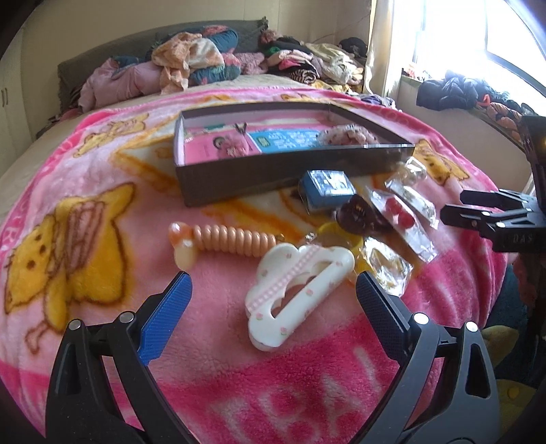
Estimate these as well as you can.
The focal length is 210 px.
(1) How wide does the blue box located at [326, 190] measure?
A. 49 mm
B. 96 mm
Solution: A
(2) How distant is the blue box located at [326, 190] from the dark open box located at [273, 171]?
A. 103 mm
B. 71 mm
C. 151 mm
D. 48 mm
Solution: D
